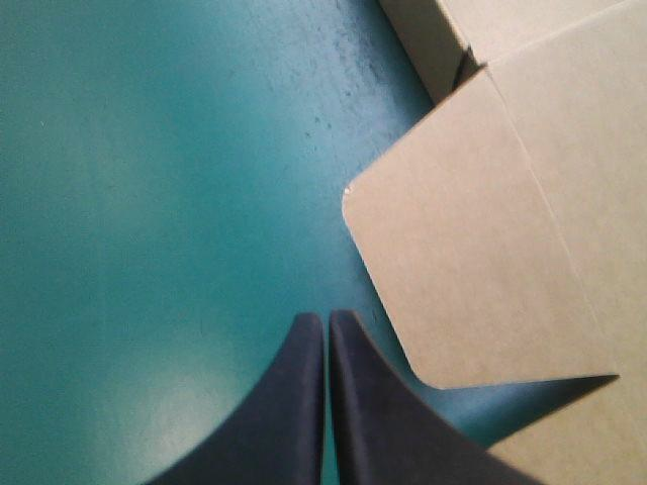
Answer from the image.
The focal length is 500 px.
The distance from the camera to point (400, 388) comes out to 82 millimeters.
The distance from the camera to point (129, 183) is 367 millimeters.
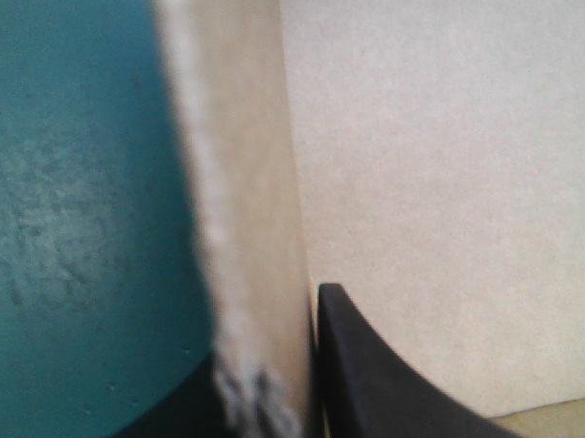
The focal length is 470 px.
The distance from the camera to point (84, 260) comes out to 159 millimeters.
The distance from the camera to point (337, 34) is 151 millimeters.
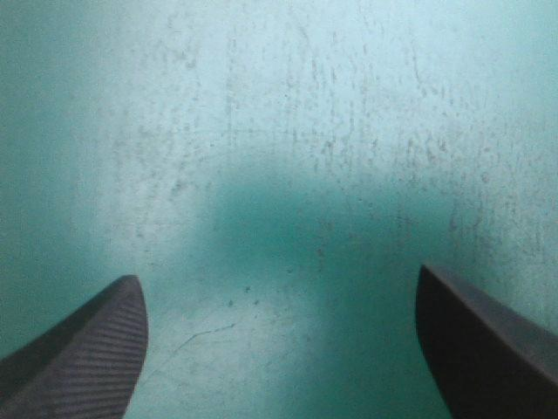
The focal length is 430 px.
The distance from the camera to point (181, 360) comes out to 252 millimeters.
The distance from the camera to point (553, 233) is 324 millimeters.
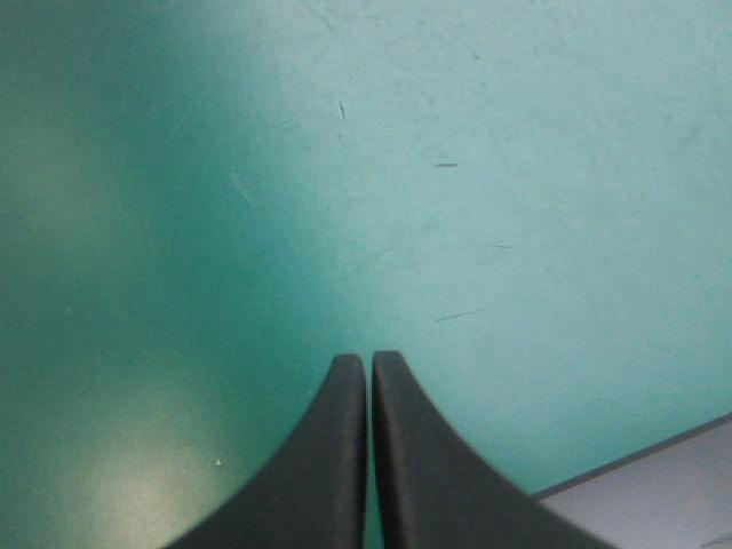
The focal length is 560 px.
The distance from the camera to point (294, 38) comes out to 255 millimeters.
The distance from the camera to point (133, 49) is 259 millimeters.
